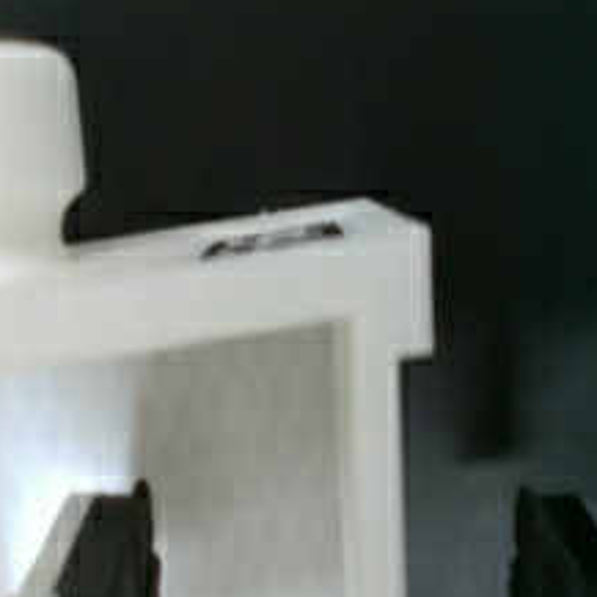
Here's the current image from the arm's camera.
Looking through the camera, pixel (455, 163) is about 0.088 metres away.
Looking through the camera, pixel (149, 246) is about 0.083 metres away.
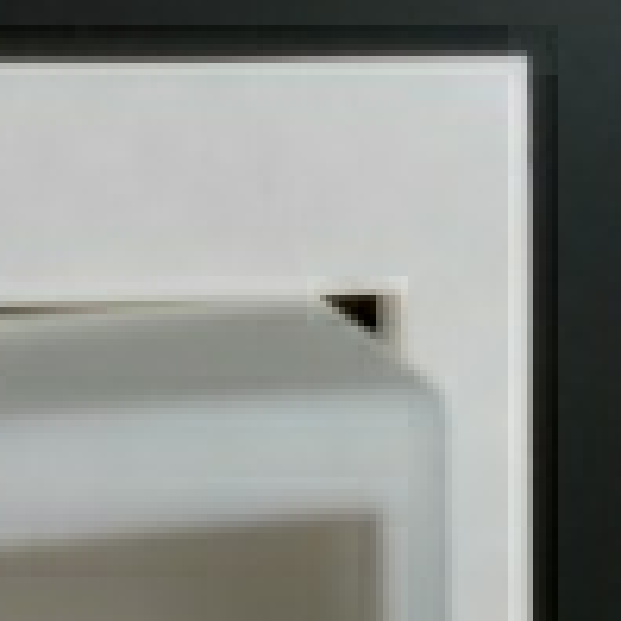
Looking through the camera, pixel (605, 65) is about 0.182 metres away.
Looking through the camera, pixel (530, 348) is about 0.182 metres away.
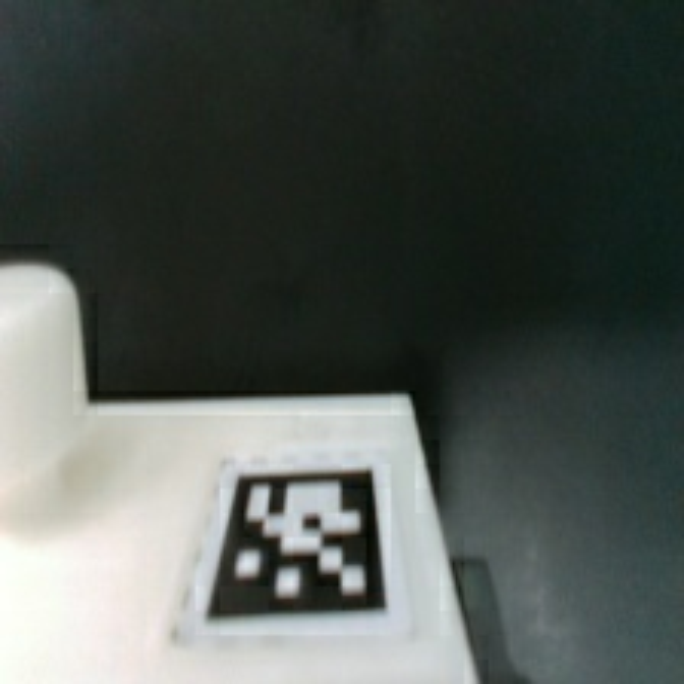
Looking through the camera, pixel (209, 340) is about 0.094 metres away.
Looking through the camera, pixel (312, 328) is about 0.093 metres away.
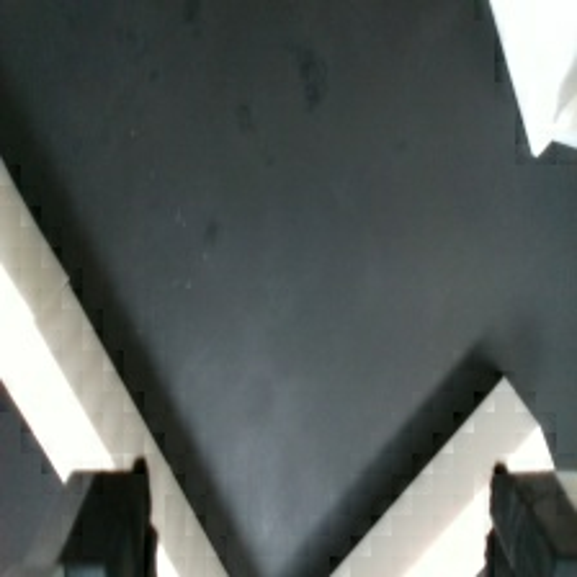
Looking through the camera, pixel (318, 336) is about 0.199 metres away.
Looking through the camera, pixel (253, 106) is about 0.181 metres away.
